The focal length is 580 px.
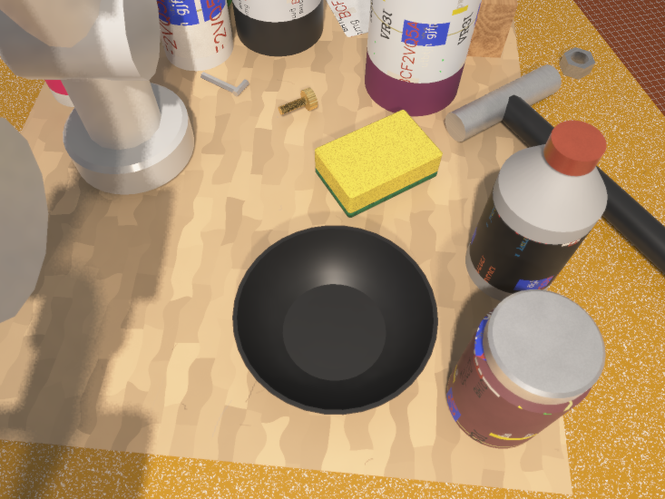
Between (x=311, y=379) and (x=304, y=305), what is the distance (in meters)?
0.056

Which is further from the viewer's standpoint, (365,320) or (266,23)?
(266,23)

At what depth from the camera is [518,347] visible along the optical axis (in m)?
0.294

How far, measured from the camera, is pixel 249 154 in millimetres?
497

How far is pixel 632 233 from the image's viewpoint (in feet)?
1.446

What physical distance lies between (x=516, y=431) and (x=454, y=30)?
0.296m

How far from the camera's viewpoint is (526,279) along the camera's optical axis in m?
0.396

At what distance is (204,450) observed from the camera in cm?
37.2

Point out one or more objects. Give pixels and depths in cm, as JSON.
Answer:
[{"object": "hammer", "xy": [537, 132], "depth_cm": 48.3}, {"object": "jar", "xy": [524, 368], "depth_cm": 28.8}, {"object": "bottle", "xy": [539, 212], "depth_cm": 34.2}, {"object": "sponge", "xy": [376, 162], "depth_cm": 45.5}]

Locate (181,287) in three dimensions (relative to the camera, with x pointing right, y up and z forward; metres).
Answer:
(-0.113, -0.028, 0.431)

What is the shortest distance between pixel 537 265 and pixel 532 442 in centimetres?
11.5

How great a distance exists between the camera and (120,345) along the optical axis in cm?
40.8

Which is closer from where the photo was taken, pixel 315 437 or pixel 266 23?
pixel 315 437

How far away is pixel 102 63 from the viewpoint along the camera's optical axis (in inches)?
14.41

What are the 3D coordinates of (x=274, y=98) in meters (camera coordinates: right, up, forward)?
(-0.054, 0.140, 0.531)

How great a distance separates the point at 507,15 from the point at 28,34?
1.288 feet

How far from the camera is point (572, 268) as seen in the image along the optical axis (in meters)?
0.445
